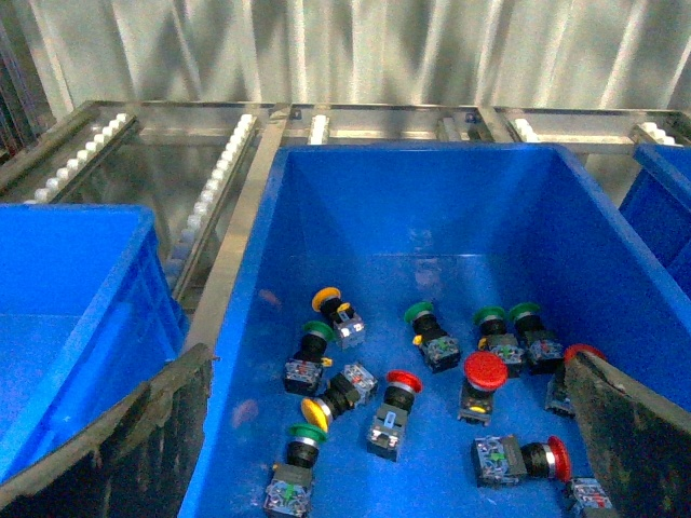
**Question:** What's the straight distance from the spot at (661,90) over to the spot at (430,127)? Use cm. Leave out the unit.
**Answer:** 53.0

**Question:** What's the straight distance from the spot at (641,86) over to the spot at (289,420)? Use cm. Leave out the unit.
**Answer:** 106.1

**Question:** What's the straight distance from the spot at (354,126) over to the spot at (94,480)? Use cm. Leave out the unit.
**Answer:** 98.8

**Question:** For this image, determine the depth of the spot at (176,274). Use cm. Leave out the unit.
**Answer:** 59.3

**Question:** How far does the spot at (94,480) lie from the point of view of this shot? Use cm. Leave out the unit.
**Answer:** 6.4

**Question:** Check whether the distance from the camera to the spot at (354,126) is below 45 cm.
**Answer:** Nope.

